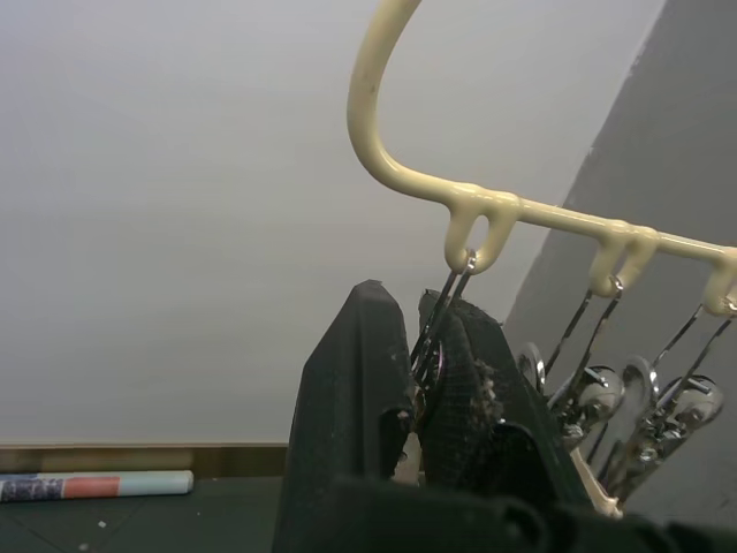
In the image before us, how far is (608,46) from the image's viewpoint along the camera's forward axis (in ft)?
2.13

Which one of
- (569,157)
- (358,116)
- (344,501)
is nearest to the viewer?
(344,501)

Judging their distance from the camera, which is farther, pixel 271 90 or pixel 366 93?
pixel 271 90

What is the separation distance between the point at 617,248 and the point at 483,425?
0.08 m

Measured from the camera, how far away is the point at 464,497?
0.05 metres

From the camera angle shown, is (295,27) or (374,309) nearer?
(374,309)

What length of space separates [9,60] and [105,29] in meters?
0.10

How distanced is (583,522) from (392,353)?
0.03 meters

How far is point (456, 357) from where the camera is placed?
0.251 feet

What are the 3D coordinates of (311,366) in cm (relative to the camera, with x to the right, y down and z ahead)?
(-1.0, 1.5, 7.6)

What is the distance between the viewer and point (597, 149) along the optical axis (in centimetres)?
71.9

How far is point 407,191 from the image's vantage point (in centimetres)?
10.0

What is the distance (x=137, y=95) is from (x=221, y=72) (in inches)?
3.97

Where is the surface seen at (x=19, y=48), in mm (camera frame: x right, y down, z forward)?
(-369, -238, 471)

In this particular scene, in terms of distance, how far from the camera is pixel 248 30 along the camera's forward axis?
51.2 centimetres

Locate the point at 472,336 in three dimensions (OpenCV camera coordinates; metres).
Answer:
(0.018, 0.011, 0.078)

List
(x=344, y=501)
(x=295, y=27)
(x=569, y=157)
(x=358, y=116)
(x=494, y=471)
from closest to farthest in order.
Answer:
(x=344, y=501) → (x=494, y=471) → (x=358, y=116) → (x=295, y=27) → (x=569, y=157)

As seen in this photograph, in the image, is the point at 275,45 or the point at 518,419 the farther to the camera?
the point at 275,45

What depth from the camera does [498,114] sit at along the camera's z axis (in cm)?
66.1

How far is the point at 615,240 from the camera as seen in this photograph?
11.9 cm

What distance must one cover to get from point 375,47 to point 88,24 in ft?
1.76

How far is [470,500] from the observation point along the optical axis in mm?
47

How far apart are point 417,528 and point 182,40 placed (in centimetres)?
58.2
